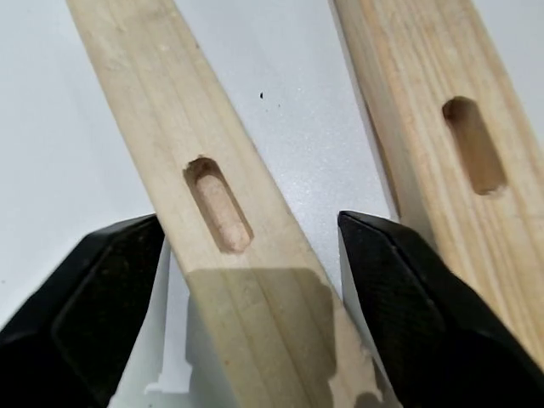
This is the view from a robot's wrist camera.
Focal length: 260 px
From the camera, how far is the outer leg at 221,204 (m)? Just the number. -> 0.092
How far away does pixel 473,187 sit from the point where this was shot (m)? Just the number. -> 0.088
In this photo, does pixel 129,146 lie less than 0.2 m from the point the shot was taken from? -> Yes
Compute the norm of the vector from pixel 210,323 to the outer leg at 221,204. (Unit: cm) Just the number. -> 3.9
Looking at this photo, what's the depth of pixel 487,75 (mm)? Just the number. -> 87
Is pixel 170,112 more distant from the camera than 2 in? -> Yes
